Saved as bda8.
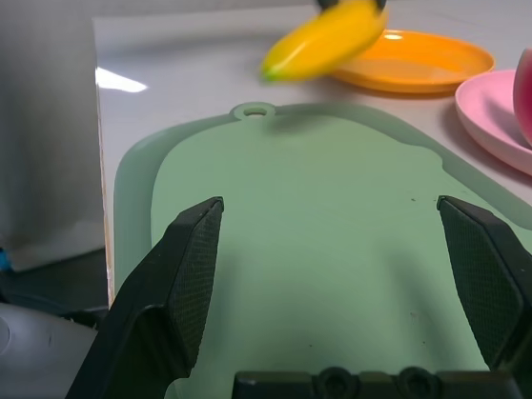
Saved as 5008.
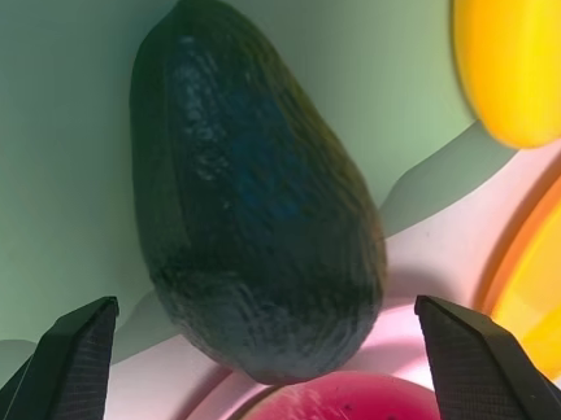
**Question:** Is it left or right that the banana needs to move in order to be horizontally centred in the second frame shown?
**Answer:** Left

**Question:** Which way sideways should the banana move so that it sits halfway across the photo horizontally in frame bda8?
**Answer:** Left

